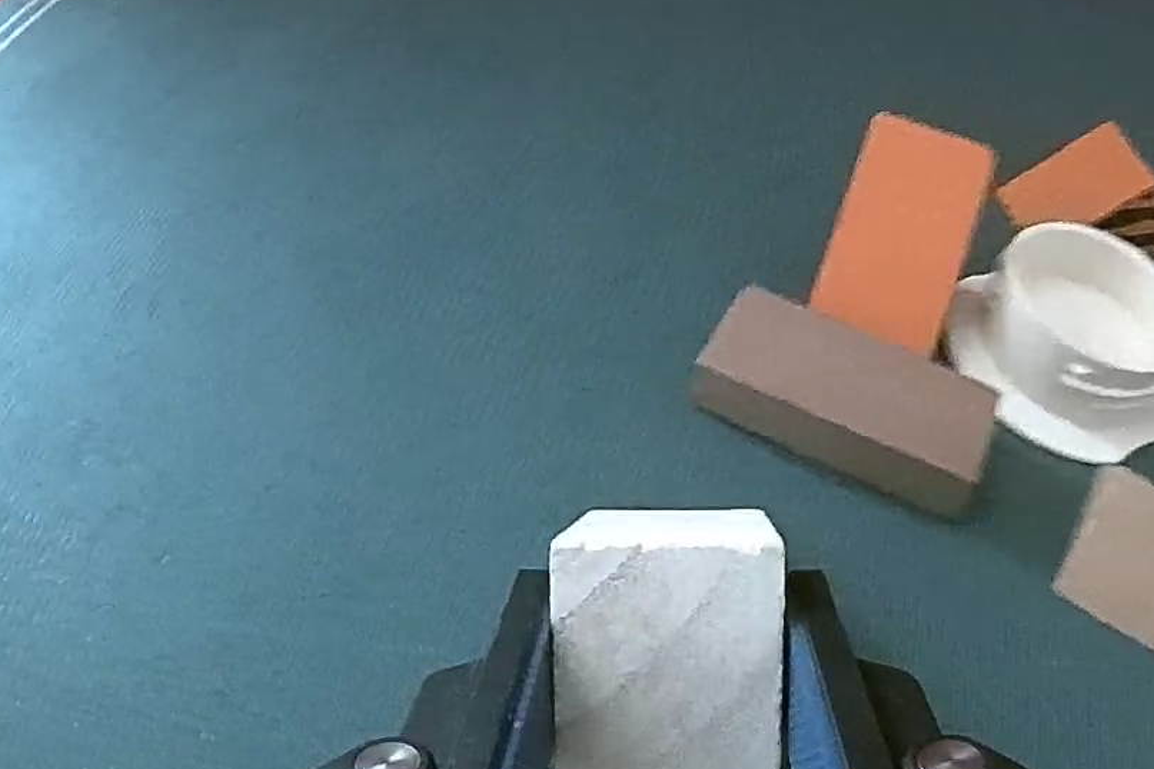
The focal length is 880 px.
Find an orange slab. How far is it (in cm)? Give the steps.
Location: (904, 235)
Opposite edges: (838, 212), (967, 256)
Size in pixels = √((967 - 838)² + (256 - 212)²) = 136 px
Real size ≈ 2.9 cm
Distance = focal length × real size / size in pixels = 880 × 2.9 / 136 = 18.8 cm
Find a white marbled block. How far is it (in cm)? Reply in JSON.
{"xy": [668, 692], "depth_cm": 9.7}
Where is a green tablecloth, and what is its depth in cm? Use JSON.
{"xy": [246, 292], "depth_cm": 17.7}
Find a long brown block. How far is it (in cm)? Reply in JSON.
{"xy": [847, 399], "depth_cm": 15.8}
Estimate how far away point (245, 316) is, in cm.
17.2
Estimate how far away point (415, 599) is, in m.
0.13
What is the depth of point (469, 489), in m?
0.15
